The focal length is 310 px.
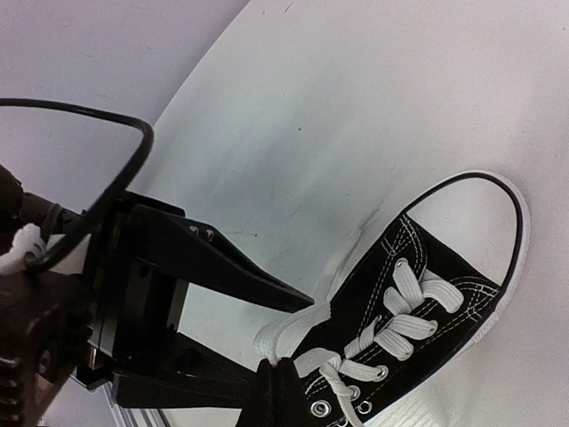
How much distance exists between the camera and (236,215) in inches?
11.97

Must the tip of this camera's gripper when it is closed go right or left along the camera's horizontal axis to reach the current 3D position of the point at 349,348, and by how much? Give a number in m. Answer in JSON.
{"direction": "right", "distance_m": 0.033}

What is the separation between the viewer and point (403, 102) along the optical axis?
23.2 centimetres

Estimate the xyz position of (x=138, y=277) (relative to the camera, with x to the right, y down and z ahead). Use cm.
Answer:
(-6.1, 2.8, 12.4)

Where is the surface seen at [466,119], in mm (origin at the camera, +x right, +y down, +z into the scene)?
(142, -71, 194)

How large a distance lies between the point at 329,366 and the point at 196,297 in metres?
0.199

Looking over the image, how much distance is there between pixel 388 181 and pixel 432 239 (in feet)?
0.263

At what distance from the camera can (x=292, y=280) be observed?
240 millimetres

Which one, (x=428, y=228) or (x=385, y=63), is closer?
(x=428, y=228)

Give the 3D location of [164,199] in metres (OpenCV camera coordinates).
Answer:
(-0.155, -0.020, 0.401)

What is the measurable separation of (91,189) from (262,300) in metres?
0.551

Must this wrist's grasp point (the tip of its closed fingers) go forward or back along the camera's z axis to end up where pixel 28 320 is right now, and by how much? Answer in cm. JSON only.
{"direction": "back", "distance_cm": 3.9}

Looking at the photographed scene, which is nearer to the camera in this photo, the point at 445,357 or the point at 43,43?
the point at 445,357

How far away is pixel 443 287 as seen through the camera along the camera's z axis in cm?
12.7

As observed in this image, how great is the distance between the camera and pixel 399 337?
12.8cm

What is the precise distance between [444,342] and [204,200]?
0.934 feet

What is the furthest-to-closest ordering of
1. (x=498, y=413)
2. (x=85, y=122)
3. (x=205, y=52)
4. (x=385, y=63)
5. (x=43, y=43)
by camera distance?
(x=205, y=52) → (x=85, y=122) → (x=43, y=43) → (x=385, y=63) → (x=498, y=413)

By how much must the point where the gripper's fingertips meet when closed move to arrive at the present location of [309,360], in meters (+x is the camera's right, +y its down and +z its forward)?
(0.014, 0.022, 0.046)

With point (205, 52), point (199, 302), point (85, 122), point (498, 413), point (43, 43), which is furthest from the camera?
point (205, 52)

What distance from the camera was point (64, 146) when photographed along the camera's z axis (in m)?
0.460

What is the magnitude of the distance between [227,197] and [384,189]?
169 mm

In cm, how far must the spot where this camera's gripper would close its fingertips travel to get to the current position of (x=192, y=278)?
5.1

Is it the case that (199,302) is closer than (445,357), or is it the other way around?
(445,357)

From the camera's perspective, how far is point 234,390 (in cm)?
12.3

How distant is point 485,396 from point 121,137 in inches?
24.61

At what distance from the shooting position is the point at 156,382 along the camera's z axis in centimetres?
11.3

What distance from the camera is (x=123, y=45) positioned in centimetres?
43.6
